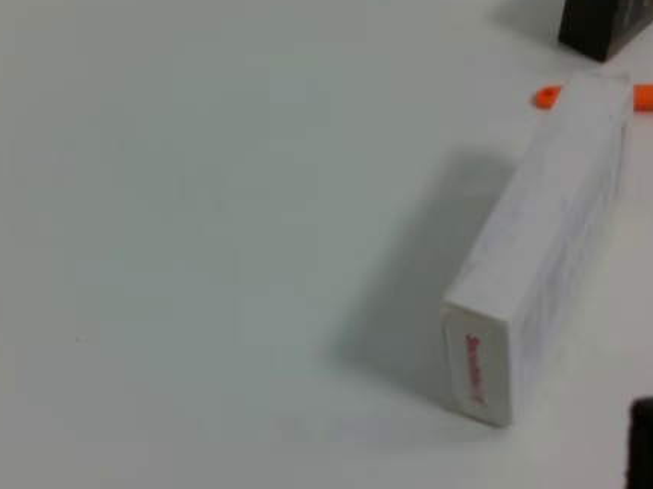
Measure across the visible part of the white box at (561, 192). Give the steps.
Actual size ≈ 16.3 cm
Edge pixels: (457, 404), (618, 78)
Size in the image = √((618 − 457)² + (404 − 78)²) = 364 px
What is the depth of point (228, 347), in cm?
44.1
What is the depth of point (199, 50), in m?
0.592
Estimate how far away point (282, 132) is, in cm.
53.5
